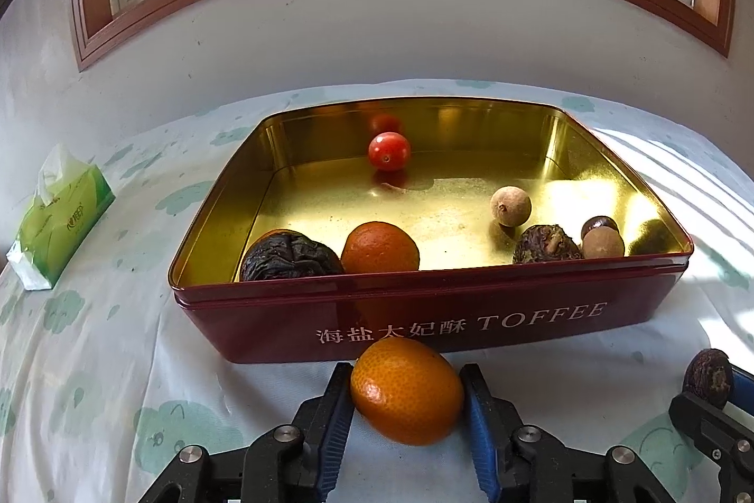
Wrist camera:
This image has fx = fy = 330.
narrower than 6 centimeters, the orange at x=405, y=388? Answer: yep
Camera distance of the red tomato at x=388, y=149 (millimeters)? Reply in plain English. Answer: The red tomato at x=388, y=149 sits 212 millimeters from the camera.
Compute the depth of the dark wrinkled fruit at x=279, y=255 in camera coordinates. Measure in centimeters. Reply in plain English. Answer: In camera coordinates, the dark wrinkled fruit at x=279, y=255 has a depth of 9.9 centimeters.
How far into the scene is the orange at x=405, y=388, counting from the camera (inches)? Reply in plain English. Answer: Looking through the camera, the orange at x=405, y=388 is about 3.7 inches away.
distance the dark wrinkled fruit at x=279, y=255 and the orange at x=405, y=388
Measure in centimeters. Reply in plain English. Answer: The real-world distance between the dark wrinkled fruit at x=279, y=255 and the orange at x=405, y=388 is approximately 5.8 centimeters.
